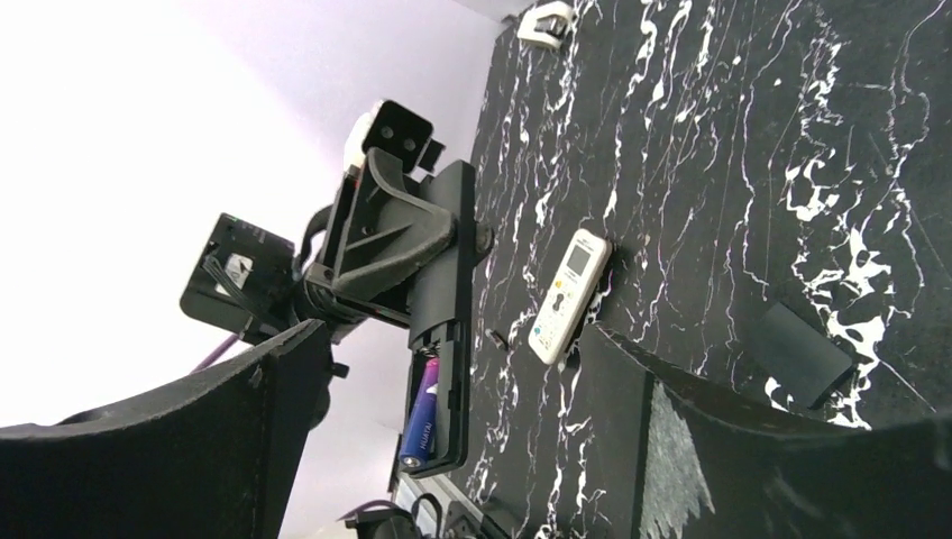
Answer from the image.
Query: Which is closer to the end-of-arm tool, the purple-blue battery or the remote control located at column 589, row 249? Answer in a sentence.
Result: From the fingertips, the nearer of the purple-blue battery and the remote control is the purple-blue battery.
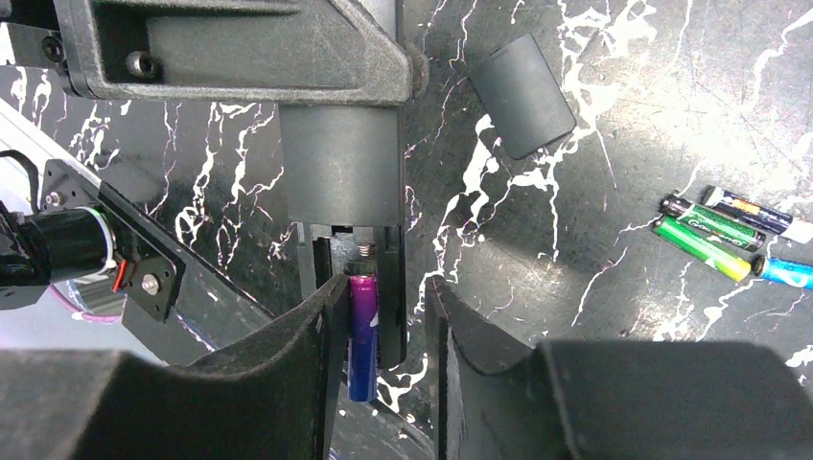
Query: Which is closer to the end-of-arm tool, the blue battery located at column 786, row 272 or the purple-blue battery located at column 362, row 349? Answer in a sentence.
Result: From the fingertips, the nearer of the blue battery located at column 786, row 272 and the purple-blue battery located at column 362, row 349 is the purple-blue battery.
